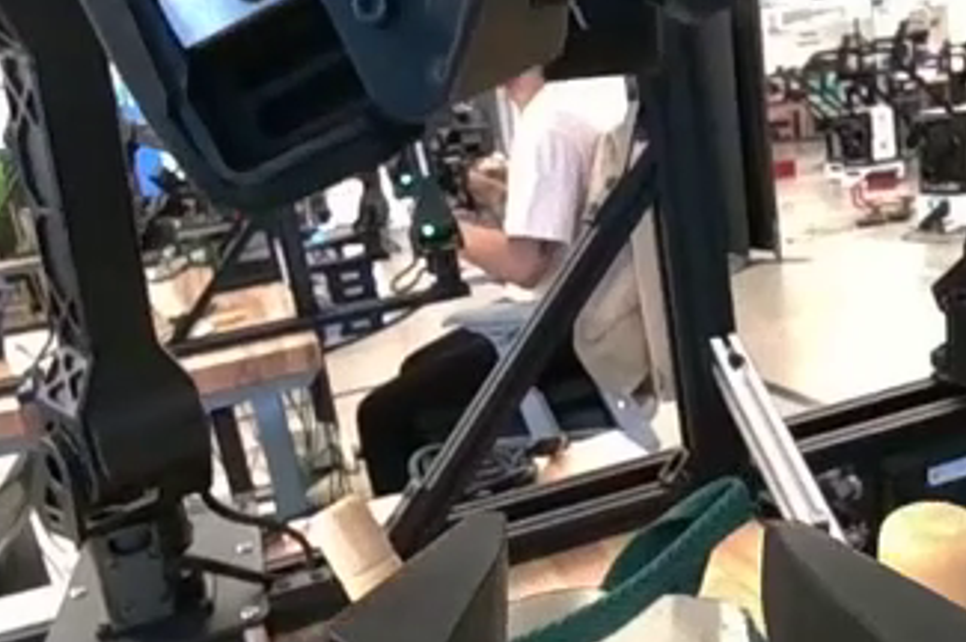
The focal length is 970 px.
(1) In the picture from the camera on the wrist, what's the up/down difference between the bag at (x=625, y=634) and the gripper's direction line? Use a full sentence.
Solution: To line the gripper up with the bag at (x=625, y=634) in its own frame, it must move 0.076 m down.
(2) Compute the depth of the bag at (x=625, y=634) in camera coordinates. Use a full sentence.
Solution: In camera coordinates, the bag at (x=625, y=634) has a depth of 0.232 m.
